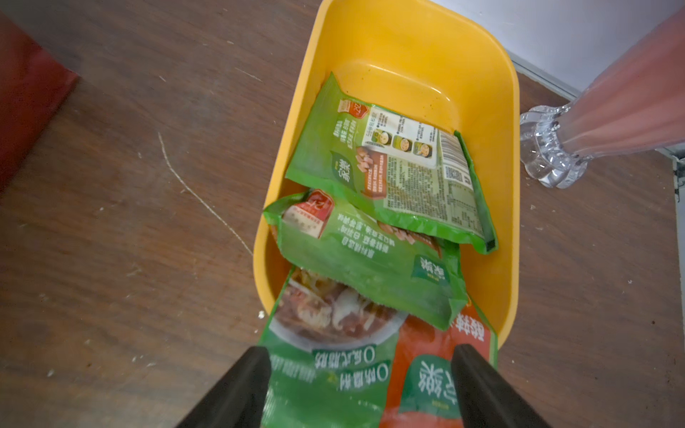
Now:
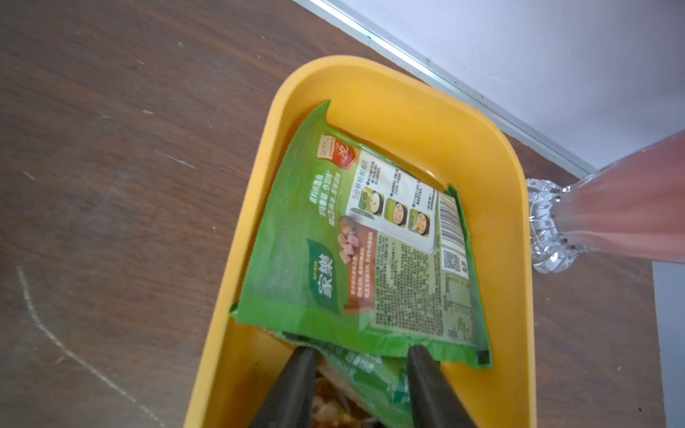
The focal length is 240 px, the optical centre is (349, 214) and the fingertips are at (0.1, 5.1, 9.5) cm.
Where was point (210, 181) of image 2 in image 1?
[271, 90]
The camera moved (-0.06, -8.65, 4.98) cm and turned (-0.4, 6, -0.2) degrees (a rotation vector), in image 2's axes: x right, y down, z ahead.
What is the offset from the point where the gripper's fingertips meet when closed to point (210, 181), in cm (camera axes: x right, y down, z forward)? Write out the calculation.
In image 1: (271, 90)
Lens distortion: small, but non-square pixels can throw off triangulation
Depth by eye ≈ 15.9 cm
Right of the camera ≈ -9.2 cm
Down from the camera ≈ -2.0 cm
Offset = (right, down, depth) − fingertips = (-9.2, -2.0, 15.9) − (0.1, 5.1, 9.5) = (-9.3, -7.1, 6.4) cm
If I closed now, would that point be between the fingertips? no
